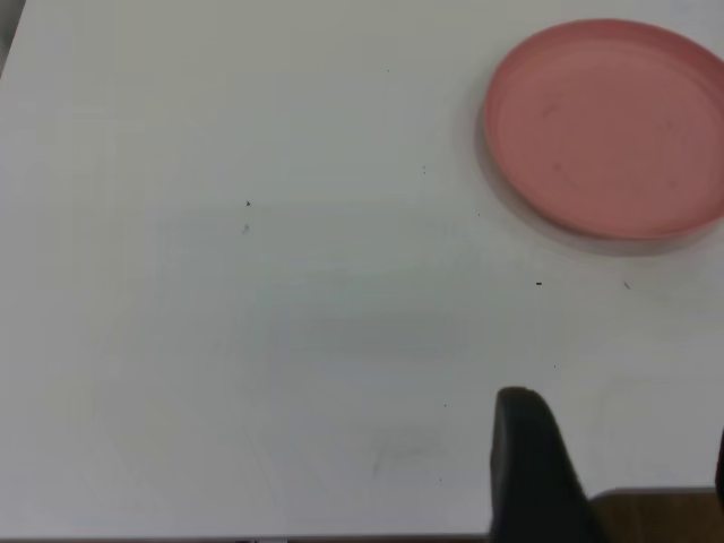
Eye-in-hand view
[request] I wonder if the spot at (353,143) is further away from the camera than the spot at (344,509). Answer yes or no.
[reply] yes
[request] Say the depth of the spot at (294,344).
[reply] approx. 44 cm
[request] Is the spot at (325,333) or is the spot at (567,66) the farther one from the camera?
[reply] the spot at (567,66)
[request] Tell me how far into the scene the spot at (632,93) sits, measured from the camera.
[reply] approx. 53 cm
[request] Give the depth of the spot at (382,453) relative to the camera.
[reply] approx. 41 cm
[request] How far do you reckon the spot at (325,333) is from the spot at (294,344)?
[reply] approx. 2 cm
